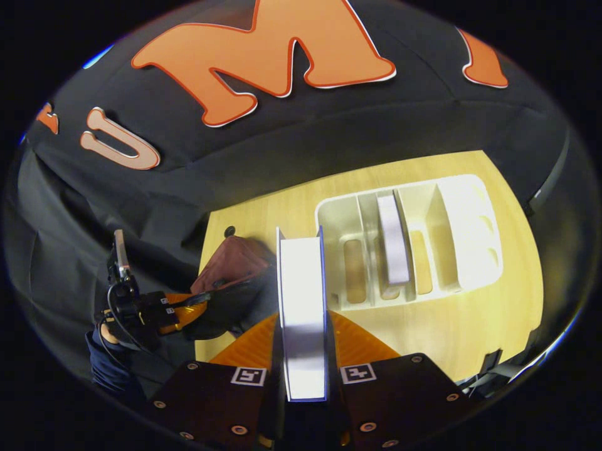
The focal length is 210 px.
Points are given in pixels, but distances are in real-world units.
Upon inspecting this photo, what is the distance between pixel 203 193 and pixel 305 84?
527 millimetres

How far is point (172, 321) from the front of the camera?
28.9 centimetres

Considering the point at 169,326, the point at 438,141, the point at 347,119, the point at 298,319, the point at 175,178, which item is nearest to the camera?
the point at 298,319

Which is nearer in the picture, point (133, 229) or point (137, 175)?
point (137, 175)

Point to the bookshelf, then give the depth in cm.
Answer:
(464, 279), 26.0 cm

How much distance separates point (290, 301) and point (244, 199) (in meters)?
0.643

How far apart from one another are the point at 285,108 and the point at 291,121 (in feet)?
0.144

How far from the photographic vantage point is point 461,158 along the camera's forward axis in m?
0.494

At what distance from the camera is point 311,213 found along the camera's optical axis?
2.032 ft

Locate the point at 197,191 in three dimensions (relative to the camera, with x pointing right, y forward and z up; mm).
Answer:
(-350, 621, 132)

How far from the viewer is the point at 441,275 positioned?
0.363m

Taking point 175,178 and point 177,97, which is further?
point 175,178

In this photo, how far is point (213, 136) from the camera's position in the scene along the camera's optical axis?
37.3 centimetres

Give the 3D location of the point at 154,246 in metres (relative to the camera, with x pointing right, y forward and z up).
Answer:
(-0.643, 0.723, -0.100)

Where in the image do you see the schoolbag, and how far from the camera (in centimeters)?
(232,262), 52.4 centimeters

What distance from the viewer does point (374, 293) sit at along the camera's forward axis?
17.58 inches

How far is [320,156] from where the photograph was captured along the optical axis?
1.628 feet

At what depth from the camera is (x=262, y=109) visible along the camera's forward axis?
317 mm

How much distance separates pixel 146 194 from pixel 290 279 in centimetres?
75.6
